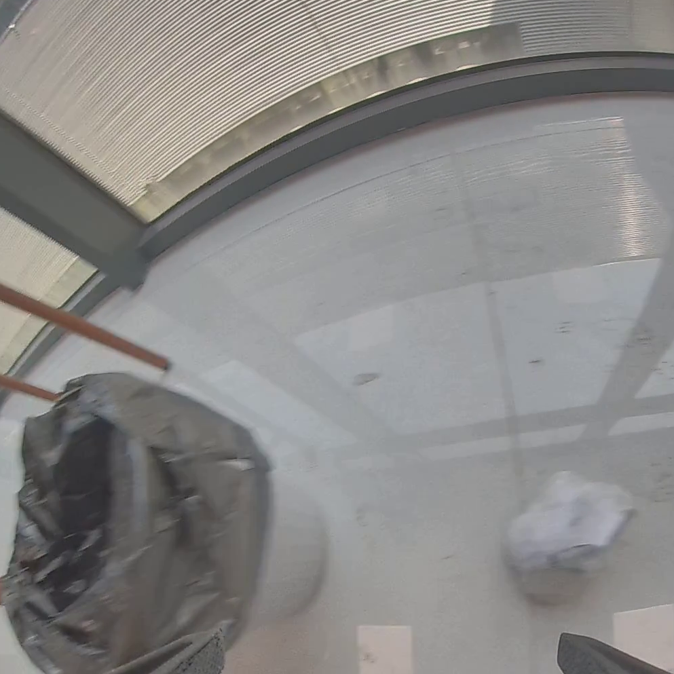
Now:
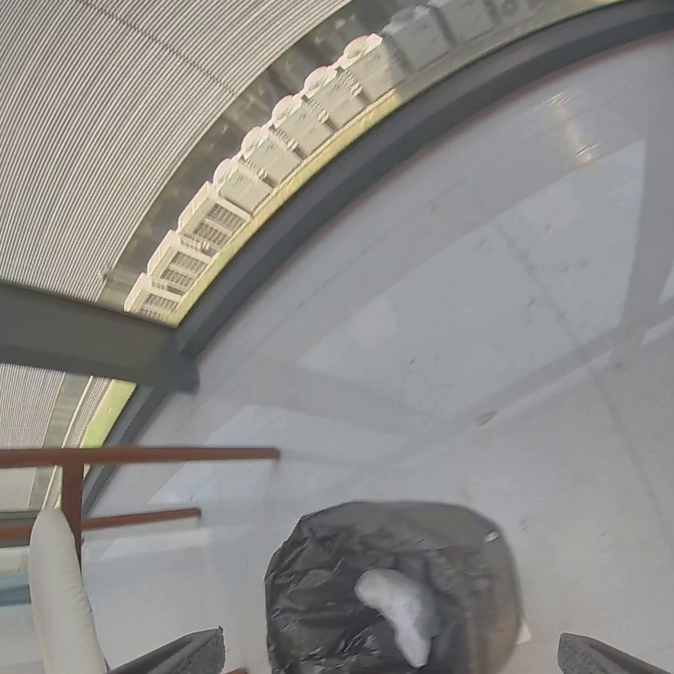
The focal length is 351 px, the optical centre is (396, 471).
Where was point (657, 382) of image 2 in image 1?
[577, 395]
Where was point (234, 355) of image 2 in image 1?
[182, 265]
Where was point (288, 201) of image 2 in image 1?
[291, 134]
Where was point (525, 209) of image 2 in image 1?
[501, 190]
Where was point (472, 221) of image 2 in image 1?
[444, 189]
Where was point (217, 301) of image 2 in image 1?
[191, 209]
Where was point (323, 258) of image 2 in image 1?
[296, 194]
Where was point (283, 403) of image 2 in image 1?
[196, 319]
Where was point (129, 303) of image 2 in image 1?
[116, 186]
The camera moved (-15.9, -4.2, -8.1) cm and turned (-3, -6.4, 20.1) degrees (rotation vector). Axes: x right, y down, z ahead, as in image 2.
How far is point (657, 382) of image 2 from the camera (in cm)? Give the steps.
In image 1: (577, 395)
Lens distortion: too large to triangulate
Estimated depth ≈ 38.2 cm
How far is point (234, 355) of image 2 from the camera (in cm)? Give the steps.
In image 1: (182, 265)
Lens distortion: too large to triangulate
Estimated depth ≈ 76.2 cm
